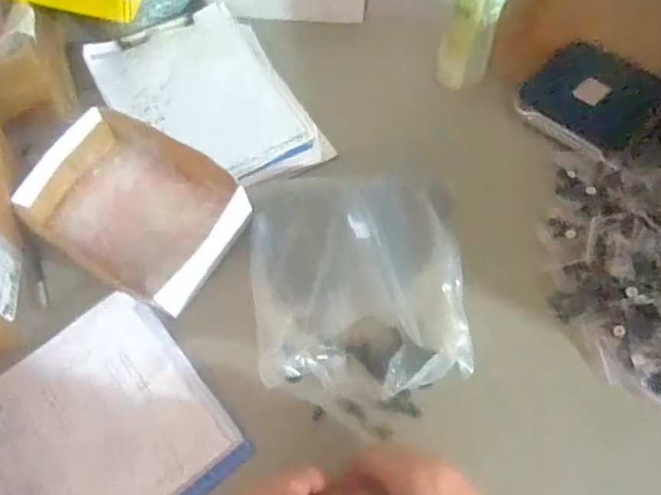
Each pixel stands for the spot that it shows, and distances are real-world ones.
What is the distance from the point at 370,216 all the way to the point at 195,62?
361 mm

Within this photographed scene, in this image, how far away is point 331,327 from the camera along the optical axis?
0.507m

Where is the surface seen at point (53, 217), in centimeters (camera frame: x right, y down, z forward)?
(-32.8, -3.5, 61.2)

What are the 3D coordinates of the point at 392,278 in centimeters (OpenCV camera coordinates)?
(5.9, 3.0, 52.6)

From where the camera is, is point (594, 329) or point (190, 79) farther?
point (190, 79)

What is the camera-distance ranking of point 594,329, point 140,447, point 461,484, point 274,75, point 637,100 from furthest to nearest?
point 274,75
point 637,100
point 594,329
point 140,447
point 461,484

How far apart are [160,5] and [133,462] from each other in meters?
0.630

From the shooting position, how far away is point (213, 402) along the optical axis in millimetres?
523

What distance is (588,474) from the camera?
0.507 m

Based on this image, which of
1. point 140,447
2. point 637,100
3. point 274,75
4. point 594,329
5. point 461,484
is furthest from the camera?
point 274,75

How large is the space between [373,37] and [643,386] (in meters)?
0.568

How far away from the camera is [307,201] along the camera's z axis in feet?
1.933

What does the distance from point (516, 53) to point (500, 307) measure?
0.499 metres

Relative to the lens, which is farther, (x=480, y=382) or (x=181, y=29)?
(x=181, y=29)

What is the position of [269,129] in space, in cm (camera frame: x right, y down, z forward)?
(-8.0, -15.2, 68.4)

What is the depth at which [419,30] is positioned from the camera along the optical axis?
2.592 feet

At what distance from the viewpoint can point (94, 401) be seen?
1.695 ft

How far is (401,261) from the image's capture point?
538 millimetres

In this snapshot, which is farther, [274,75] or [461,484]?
[274,75]

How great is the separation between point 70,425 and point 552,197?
57.7 centimetres

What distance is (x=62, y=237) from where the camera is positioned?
1.973 ft

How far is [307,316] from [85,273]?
26.5 cm

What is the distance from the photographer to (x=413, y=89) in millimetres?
752
